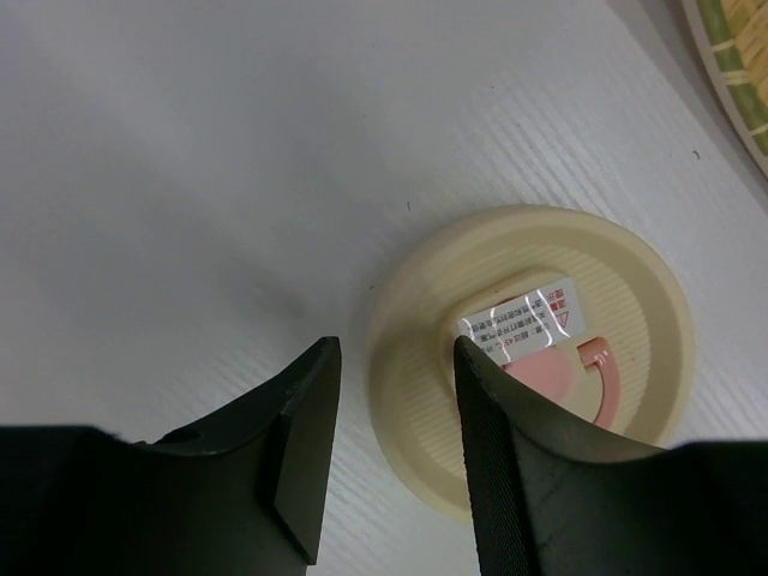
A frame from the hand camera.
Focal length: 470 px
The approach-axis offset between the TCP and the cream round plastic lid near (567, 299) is 1.5 cm.
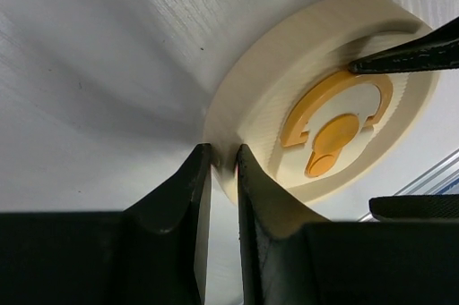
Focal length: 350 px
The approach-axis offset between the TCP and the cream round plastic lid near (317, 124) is 1.0 cm.
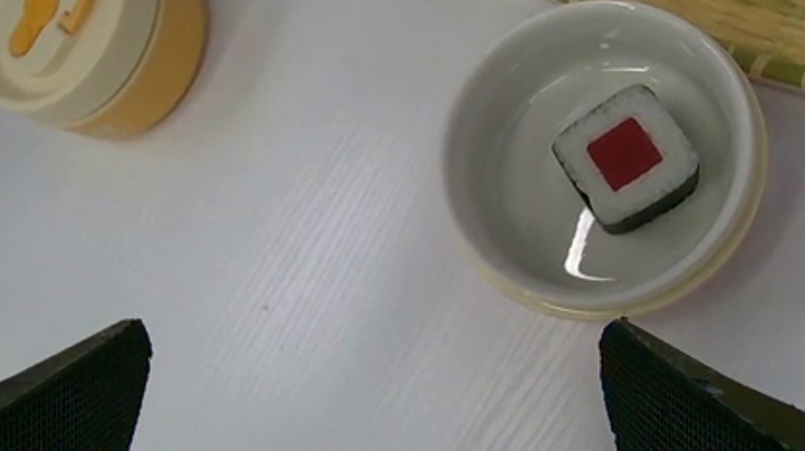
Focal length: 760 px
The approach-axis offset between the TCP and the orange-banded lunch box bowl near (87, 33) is 23.2 cm.
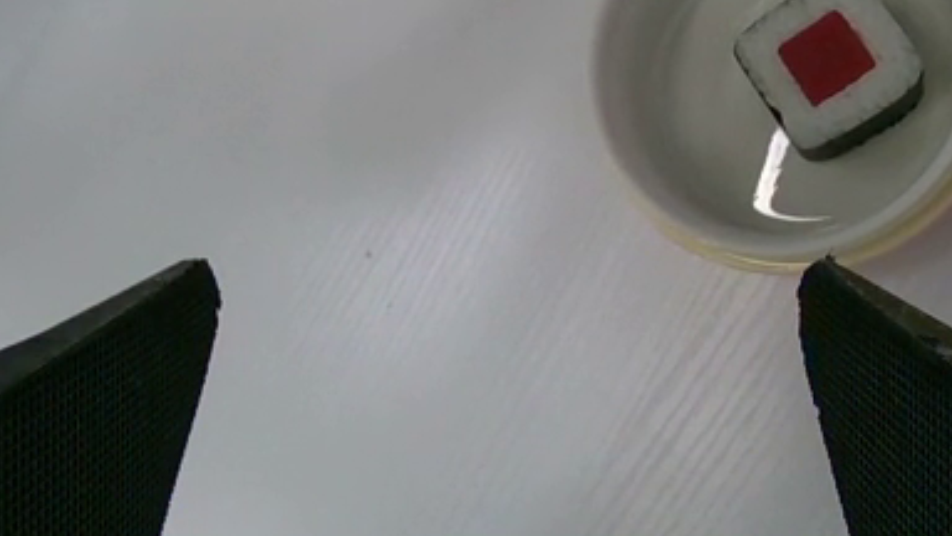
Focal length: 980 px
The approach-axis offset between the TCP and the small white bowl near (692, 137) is 11.9 cm.
